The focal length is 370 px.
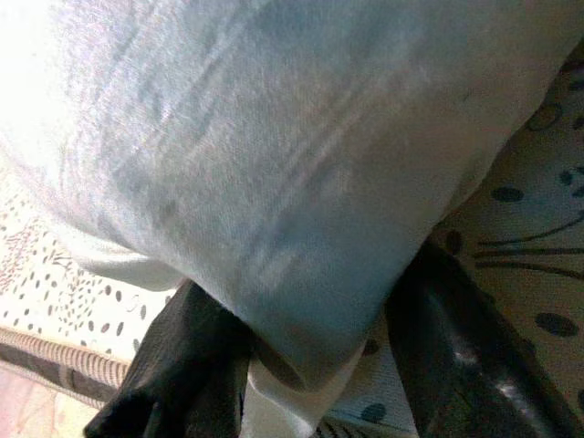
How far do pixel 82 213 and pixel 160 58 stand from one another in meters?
0.034

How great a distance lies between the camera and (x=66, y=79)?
0.071m

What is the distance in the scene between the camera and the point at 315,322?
65mm

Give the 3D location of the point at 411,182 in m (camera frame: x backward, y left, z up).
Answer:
(-0.065, -0.021, 0.006)

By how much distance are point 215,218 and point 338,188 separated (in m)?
0.021

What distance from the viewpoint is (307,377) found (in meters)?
0.071

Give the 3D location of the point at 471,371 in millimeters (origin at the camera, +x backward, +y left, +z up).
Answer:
(-58, -28, -25)

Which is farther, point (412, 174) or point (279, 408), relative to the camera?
point (279, 408)

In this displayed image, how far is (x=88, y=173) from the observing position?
0.069m

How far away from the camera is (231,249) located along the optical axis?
6.1 centimetres

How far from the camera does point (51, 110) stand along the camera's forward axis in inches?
2.90

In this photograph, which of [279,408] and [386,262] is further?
[279,408]

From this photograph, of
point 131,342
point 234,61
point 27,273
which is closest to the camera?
point 234,61

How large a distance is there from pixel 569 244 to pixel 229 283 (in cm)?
7.7

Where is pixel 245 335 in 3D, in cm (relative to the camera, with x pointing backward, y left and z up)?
(-6.5, 0.8, -2.1)

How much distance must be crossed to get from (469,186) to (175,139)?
0.062 m

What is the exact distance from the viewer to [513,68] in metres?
0.068

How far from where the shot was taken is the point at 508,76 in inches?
2.66

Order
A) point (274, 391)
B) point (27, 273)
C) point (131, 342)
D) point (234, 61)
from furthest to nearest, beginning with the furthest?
point (27, 273), point (131, 342), point (274, 391), point (234, 61)

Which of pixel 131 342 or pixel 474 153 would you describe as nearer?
pixel 474 153

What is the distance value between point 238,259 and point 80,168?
3.6cm

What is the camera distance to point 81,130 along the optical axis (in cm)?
6.9

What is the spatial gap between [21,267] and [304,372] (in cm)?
29.3
